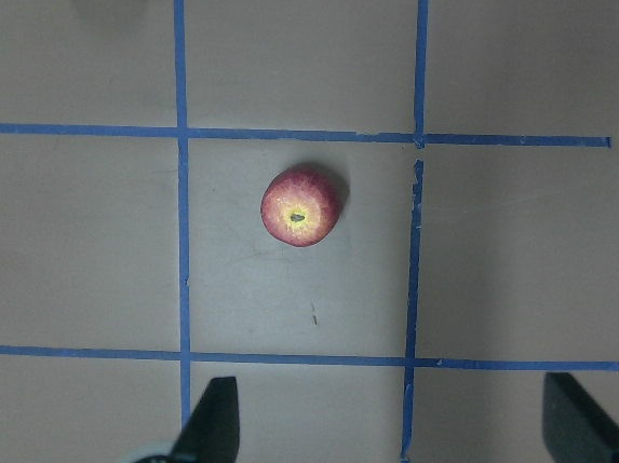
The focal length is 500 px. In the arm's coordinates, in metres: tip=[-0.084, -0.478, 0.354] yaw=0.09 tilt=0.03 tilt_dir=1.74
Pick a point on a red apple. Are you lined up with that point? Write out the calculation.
Red apple: pixel (300, 204)
Spot straight below the gripper: (364, 231)
Offset right in the image ≈ -0.058 m
Offset up in the image ≈ 0.034 m
Image right, in the arm's axes = (cos(yaw), sin(yaw)) = (cos(0.09), sin(0.09)) = (0.996, 0.090)
Image up, in the arm's axes = (-sin(yaw), cos(yaw)) = (-0.090, 0.996)
Move = offset right · image right + offset up · image up = -0.058 · (0.996, 0.090) + 0.034 · (-0.090, 0.996) = (-0.061, 0.029) m
Goal = tip + move = (-0.084, -0.478) + (-0.061, 0.029) = (-0.145, -0.449) m
Length of the move = √((-0.061)² + 0.029²) = 0.068 m
Lined up (within 0.02 m)? 0.068 ≥ 0.02, so no
